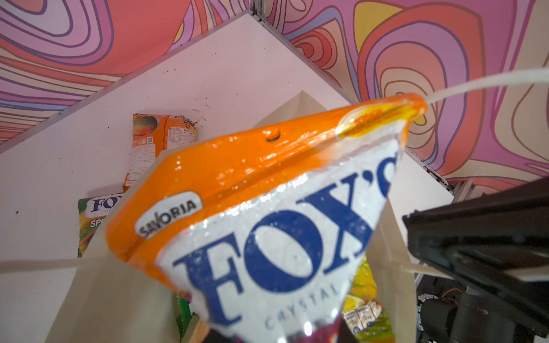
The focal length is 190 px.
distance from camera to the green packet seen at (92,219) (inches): 12.3
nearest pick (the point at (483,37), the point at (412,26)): point at (483,37)
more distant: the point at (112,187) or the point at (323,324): point at (112,187)
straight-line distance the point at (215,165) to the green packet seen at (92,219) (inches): 15.2
